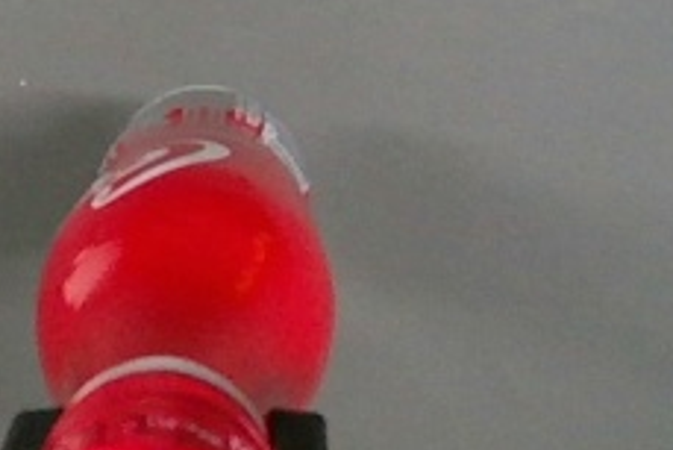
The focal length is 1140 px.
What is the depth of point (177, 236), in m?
0.177
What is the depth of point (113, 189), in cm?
19.4
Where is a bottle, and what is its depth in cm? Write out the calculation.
Position in the image: (189, 298)
Endpoints: (43, 366), (319, 383)
Apparent size = √((319 - 43)² + (383 - 366)²) = 277 px
Real size ≈ 4.4 cm
Depth = focal length × real size / apparent size = 1140 × 4.4 / 277 = 18.1 cm
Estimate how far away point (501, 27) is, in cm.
40.1
